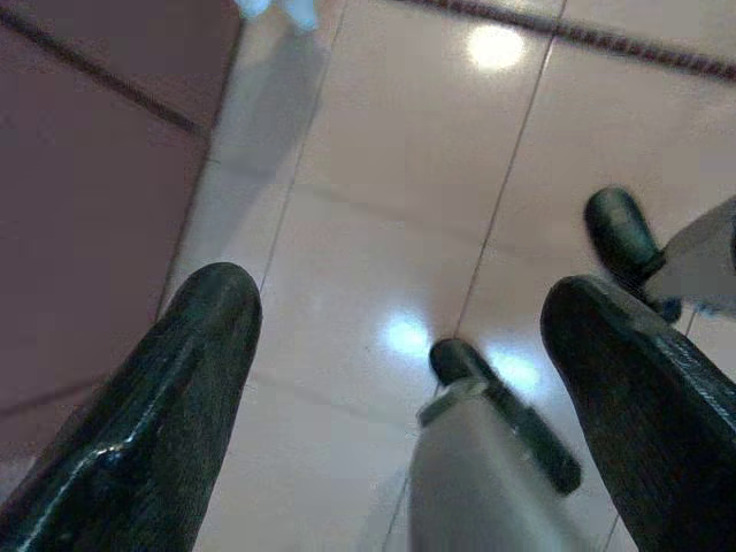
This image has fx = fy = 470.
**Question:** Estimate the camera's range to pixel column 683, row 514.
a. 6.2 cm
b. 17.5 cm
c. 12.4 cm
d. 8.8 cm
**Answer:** a

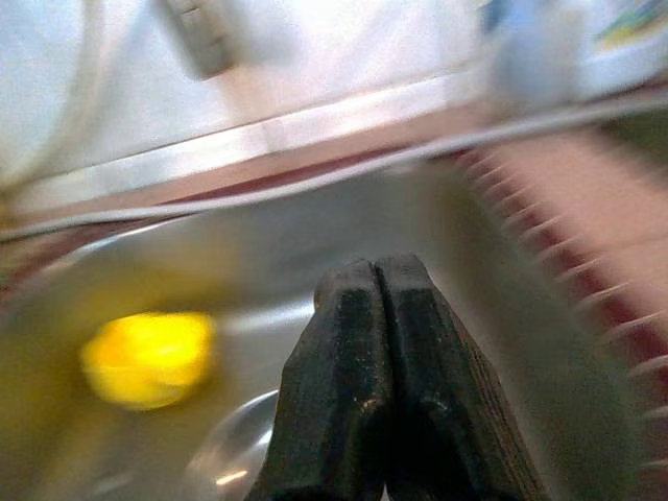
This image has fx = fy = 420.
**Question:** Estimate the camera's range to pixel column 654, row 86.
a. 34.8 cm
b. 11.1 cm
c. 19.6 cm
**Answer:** a

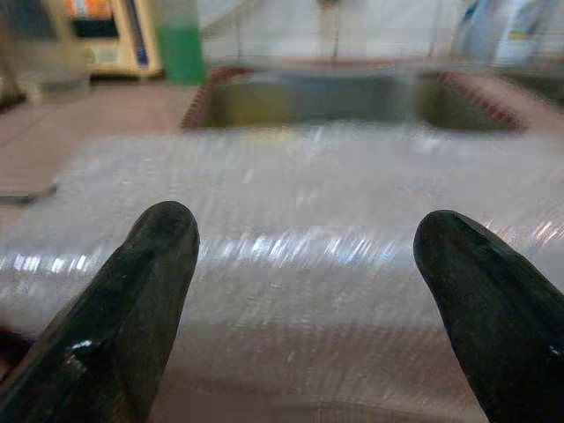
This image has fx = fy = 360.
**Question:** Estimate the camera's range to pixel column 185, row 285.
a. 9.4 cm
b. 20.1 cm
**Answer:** a

